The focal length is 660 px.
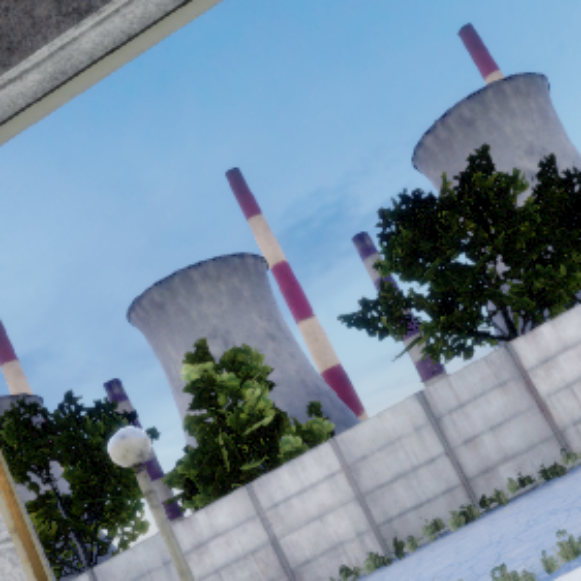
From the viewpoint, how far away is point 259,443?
68.9 feet

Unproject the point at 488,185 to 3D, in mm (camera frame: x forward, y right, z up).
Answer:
(20478, 6431, 3283)

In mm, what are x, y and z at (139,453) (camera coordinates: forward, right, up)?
(5471, -1132, -1324)

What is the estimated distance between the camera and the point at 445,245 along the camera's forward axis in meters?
20.0

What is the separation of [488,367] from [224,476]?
28.6 feet

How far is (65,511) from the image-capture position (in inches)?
1054

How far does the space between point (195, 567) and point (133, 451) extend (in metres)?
16.3

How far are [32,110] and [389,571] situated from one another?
604 inches

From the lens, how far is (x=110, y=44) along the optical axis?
8.55ft

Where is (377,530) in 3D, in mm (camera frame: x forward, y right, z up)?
(18185, 2560, -6863)

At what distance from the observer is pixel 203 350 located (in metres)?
23.7

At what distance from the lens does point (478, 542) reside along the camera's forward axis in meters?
13.0

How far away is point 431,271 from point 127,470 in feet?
48.6

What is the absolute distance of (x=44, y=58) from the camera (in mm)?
2556

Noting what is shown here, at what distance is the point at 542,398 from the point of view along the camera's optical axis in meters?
17.2

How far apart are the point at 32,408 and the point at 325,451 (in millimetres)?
12769

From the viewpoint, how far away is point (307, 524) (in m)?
19.0
